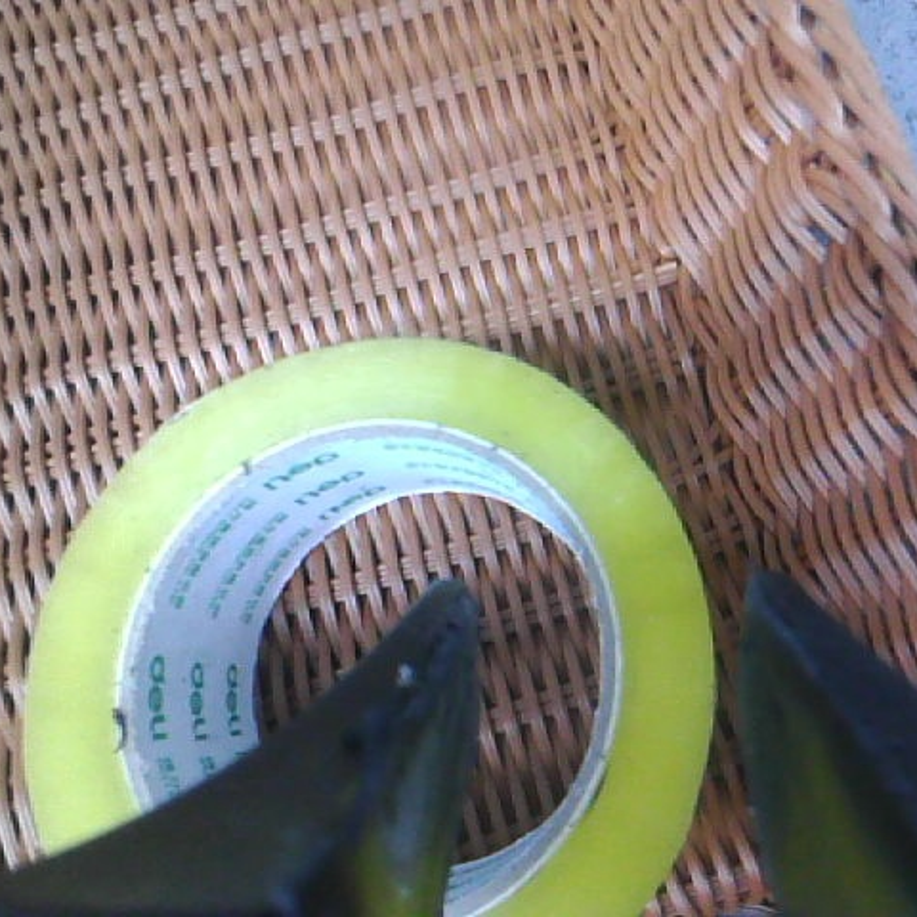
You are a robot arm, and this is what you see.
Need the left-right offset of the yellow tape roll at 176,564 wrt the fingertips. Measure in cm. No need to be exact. 7 cm to the left, approximately.
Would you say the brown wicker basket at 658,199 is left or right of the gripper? Right, as far as I can tell.
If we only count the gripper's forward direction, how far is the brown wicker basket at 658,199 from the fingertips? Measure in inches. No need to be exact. 5 in ahead.
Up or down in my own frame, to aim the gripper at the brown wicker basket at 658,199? Shift up.
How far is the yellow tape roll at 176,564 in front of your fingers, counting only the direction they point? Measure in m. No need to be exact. About 0.04 m along the axis.
